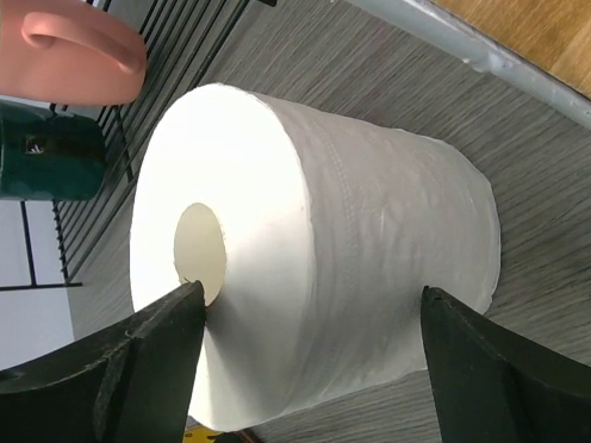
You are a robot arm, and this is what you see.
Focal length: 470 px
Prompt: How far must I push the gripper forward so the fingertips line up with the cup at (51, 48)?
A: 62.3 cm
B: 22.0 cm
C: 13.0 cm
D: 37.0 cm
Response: B

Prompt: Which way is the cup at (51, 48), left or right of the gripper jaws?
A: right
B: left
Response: B

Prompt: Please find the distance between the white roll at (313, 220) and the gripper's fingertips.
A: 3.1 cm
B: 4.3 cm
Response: B

